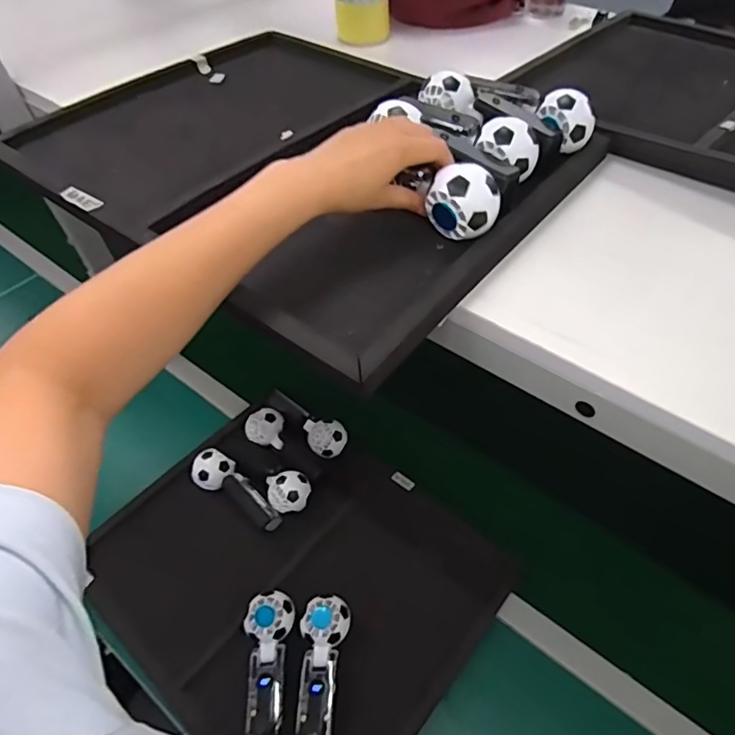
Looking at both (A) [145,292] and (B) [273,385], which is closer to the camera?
(A) [145,292]

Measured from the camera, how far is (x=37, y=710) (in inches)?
7.89

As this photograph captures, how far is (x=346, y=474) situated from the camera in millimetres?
907

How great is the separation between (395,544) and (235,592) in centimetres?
24.4

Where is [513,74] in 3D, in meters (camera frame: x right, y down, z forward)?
(0.203, -0.401, 0.689)

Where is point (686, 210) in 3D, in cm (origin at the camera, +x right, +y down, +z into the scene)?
(35.4, -17.4, 53.6)

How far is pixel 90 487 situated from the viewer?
323mm

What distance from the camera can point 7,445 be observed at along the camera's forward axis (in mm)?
305

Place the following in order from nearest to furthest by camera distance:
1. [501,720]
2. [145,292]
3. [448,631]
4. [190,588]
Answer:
[145,292] < [501,720] < [448,631] < [190,588]

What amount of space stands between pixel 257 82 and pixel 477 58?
1.104ft

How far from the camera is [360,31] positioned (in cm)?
85.6

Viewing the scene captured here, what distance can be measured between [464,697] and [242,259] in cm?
64.4

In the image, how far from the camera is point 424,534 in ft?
2.77

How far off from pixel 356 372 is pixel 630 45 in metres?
0.74

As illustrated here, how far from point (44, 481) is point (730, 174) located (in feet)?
2.13

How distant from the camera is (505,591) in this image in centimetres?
77.1

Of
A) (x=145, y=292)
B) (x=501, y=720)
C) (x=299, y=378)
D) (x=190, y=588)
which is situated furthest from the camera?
(x=299, y=378)

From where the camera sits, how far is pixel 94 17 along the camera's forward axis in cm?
109.4

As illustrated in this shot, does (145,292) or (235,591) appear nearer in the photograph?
(145,292)

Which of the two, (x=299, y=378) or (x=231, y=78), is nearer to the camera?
(x=231, y=78)

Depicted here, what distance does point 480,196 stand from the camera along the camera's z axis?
0.43 metres

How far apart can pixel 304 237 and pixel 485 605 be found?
1.914 ft

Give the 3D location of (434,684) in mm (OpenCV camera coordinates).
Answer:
(95, 430, 715)
